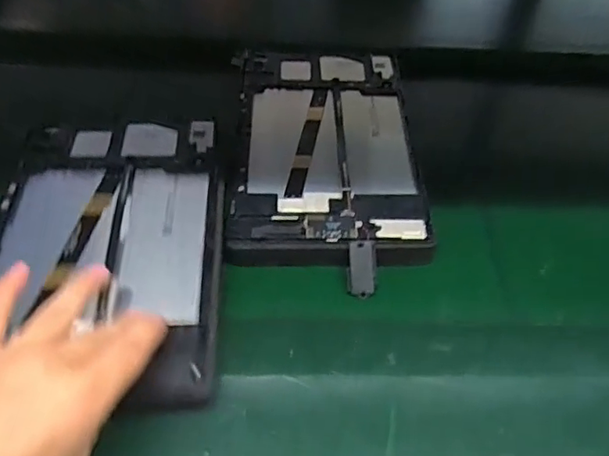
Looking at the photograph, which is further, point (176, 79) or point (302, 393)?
point (176, 79)

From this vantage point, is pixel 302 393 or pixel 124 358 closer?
pixel 124 358

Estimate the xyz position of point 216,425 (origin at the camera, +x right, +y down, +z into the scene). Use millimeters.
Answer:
(-52, 116, 333)

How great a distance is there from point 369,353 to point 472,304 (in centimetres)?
8.4

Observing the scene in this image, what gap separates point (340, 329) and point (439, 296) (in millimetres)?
78

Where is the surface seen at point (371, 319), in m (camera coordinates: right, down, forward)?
(0.046, 0.063, 0.385)

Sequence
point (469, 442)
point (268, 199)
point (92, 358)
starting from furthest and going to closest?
point (268, 199), point (469, 442), point (92, 358)

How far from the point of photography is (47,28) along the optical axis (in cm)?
97.6

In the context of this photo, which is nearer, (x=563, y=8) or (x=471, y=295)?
(x=471, y=295)

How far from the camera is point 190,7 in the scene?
43.60 inches

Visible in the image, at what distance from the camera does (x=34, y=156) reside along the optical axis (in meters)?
0.425

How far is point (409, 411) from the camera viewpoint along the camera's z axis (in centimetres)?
34.2

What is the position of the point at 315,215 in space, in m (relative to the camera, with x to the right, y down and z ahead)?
(0.008, -0.010, 0.417)

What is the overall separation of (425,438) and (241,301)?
145 mm

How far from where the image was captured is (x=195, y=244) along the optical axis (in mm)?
386

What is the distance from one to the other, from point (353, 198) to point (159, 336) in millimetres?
184

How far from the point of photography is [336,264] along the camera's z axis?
400 millimetres

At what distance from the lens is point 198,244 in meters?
0.386

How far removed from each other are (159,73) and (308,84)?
2.383ft

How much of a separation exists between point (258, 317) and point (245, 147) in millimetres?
154

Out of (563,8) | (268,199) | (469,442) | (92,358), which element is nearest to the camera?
(92,358)

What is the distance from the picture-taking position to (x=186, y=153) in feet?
1.454

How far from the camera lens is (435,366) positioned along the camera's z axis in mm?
360
